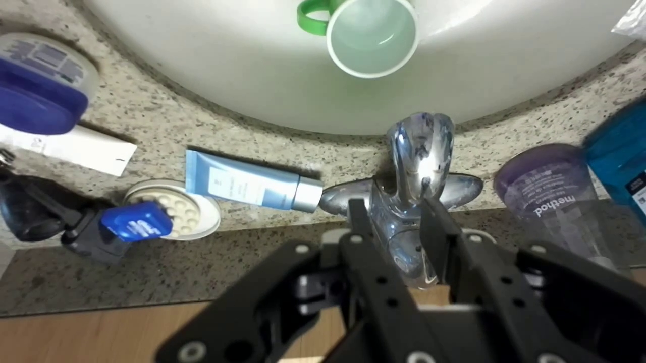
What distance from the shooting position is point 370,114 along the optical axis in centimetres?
33.9

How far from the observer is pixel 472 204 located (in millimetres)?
385

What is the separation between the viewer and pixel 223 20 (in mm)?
334

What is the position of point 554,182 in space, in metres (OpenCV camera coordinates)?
(0.189, 0.001, 0.307)

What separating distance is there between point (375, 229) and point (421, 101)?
0.418 ft

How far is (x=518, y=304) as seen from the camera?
8.7 cm

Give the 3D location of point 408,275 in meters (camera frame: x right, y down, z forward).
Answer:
(0.065, 0.074, 0.293)

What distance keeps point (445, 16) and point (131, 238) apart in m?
0.369

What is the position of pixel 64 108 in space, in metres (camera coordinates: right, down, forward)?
(-0.152, -0.043, 0.216)

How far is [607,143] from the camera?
0.304 m

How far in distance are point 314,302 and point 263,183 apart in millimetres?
210

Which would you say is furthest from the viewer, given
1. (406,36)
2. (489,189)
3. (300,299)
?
(489,189)

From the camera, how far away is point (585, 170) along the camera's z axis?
31.8 centimetres

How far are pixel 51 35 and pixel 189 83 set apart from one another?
8.8 cm

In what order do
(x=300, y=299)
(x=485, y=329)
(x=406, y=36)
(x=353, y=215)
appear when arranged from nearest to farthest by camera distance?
(x=485, y=329) < (x=300, y=299) < (x=353, y=215) < (x=406, y=36)

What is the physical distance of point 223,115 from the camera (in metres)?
0.292

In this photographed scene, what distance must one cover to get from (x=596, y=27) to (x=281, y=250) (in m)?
0.324

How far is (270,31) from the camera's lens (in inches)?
13.61

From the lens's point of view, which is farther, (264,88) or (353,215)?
(264,88)

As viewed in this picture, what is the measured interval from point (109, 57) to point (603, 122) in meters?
0.381

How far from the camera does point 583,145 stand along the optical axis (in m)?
0.327

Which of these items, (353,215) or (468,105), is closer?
(353,215)
